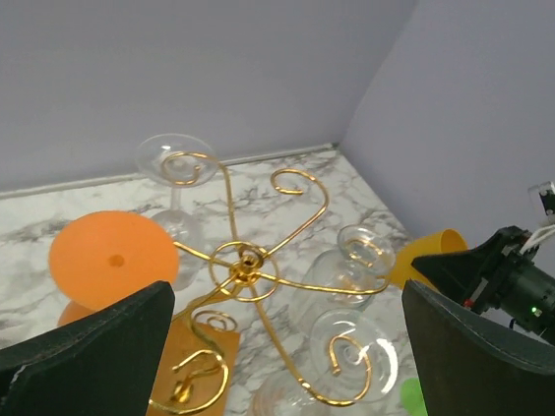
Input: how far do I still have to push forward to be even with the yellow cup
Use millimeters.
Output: 232
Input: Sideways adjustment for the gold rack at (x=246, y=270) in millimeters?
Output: 39 left
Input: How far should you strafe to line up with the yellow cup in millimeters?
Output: 182 right
